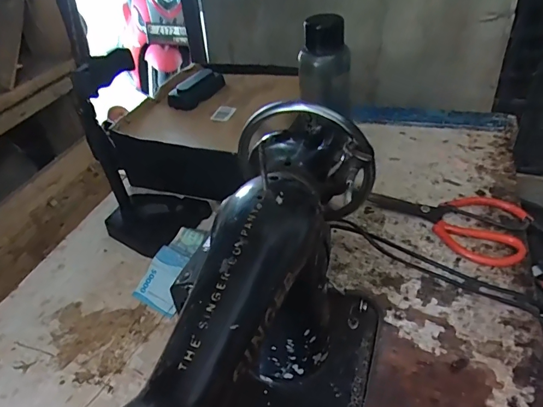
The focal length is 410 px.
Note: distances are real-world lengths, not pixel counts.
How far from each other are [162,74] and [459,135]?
1861mm

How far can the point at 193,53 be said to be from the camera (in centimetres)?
93.6

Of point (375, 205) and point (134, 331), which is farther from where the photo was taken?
point (375, 205)

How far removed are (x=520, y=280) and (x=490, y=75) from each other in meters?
0.503

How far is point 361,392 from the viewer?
366 millimetres

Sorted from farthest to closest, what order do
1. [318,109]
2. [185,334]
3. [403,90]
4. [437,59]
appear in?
1. [403,90]
2. [437,59]
3. [318,109]
4. [185,334]

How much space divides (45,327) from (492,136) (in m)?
0.688

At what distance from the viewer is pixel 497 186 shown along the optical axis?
55.7 cm

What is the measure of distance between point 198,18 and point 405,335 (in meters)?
0.734

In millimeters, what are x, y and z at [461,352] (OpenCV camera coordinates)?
(179, 141, 382)

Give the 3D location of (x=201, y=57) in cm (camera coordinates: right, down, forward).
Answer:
(-15.8, -33.3, 92.0)

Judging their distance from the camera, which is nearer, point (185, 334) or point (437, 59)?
point (185, 334)

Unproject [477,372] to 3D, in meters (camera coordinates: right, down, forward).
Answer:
(0.186, 0.153, 0.366)

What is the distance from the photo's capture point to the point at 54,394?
1.277ft

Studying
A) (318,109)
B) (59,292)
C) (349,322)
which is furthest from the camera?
(59,292)

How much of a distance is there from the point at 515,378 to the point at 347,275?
0.182 metres

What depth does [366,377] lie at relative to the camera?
0.378 meters

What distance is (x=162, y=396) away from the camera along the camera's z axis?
0.672ft

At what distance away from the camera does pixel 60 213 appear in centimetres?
70.3

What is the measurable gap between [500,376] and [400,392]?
9.1 cm

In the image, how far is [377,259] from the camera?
48.1 cm

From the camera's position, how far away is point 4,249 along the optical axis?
2.045 feet

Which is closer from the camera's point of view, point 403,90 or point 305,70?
point 305,70
